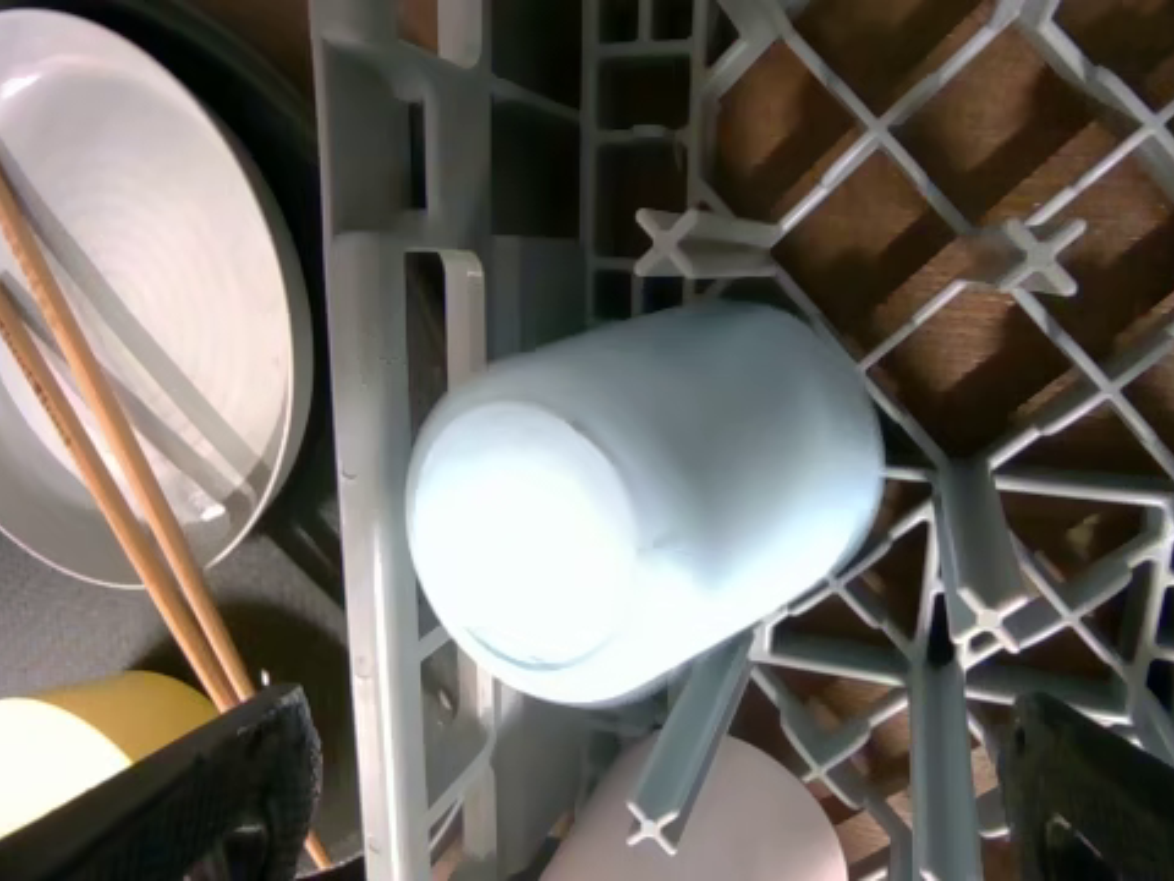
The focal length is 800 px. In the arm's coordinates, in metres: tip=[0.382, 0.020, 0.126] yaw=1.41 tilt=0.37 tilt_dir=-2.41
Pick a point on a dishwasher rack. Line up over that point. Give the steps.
Dishwasher rack: at (370, 368)
Where the gripper would land: (706, 619)
Error right in the image ≈ -0.061 m
Error up in the image ≈ 0.038 m
Image right, in the arm's axes = (cos(yaw), sin(yaw)) = (cos(1.41), sin(1.41)) = (0.160, 0.987)
Image up, in the arm's axes = (-sin(yaw), cos(yaw)) = (-0.987, 0.160)
Move = error right · image right + error up · image up = -0.061 · (0.160, 0.987) + 0.038 · (-0.987, 0.160) = (-0.047, -0.054) m
Goal = tip + move = (0.382, 0.020) + (-0.047, -0.054) = (0.335, -0.034) m
Length of the move = √((-0.047)² + (-0.054)²) = 0.072 m
Lined up before the move (within 0.02 m)? 0.072 ≥ 0.02, so no
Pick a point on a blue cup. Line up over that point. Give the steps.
Blue cup: at (642, 512)
Where the gripper would land: (706, 619)
Error right in the image ≈ -0.009 m
Error up in the image ≈ 0.018 m
Image right, in the arm's axes = (cos(yaw), sin(yaw)) = (cos(1.41), sin(1.41)) = (0.160, 0.987)
Image up, in the arm's axes = (-sin(yaw), cos(yaw)) = (-0.987, 0.160)
Move = error right · image right + error up · image up = -0.009 · (0.160, 0.987) + 0.018 · (-0.987, 0.160) = (-0.019, -0.006) m
Goal = tip + move = (0.382, 0.020) + (-0.019, -0.006) = (0.363, 0.014) m
Length of the move = √((-0.019)² + (-0.006)²) = 0.01992 m
Lined up before the move (within 0.02 m)? 0.01992 < 0.02, so yes
